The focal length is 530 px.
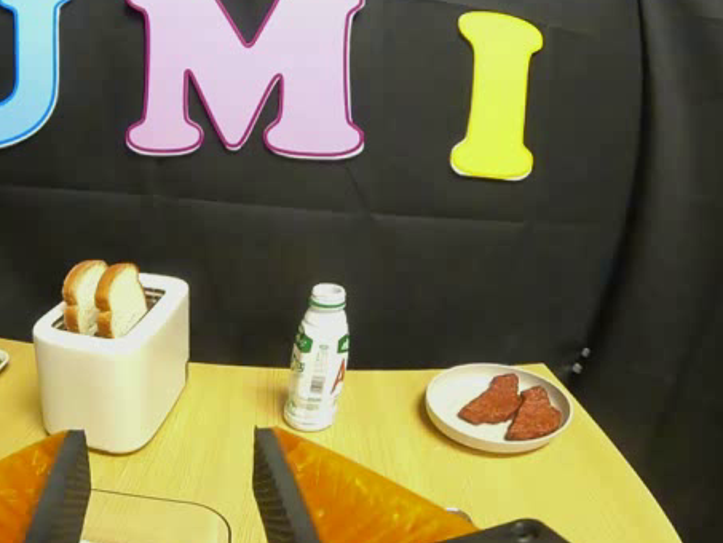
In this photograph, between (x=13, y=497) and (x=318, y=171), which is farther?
(x=318, y=171)

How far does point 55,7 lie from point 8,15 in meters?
0.080

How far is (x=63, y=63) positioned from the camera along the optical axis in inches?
24.10

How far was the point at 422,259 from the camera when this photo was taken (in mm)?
859

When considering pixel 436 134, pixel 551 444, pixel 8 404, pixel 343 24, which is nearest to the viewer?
pixel 8 404

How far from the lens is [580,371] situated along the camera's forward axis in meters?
1.041

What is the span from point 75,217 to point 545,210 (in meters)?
0.805

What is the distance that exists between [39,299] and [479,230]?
0.758 m

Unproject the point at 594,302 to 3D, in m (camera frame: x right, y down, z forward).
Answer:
(0.498, 0.086, 0.995)

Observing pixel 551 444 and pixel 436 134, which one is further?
pixel 436 134

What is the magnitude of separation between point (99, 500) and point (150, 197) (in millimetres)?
507

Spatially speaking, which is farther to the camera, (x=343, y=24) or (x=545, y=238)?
(x=545, y=238)

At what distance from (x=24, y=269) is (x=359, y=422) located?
0.592m

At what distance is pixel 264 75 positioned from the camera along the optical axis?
2.309 feet

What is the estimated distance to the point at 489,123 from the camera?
0.814 meters

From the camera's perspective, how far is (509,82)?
31.59 inches

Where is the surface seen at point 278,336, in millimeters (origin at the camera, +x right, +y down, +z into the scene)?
(-134, 123, 845)

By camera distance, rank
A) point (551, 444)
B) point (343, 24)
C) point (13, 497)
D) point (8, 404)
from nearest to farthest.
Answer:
point (13, 497)
point (8, 404)
point (551, 444)
point (343, 24)

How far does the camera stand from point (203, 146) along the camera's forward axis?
28.13 inches

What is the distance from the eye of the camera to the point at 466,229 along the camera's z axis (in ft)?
2.828

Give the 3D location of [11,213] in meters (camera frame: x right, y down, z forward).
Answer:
(-0.547, -0.096, 0.667)

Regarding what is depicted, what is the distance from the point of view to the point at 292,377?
59.3cm

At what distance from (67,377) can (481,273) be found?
68.4cm
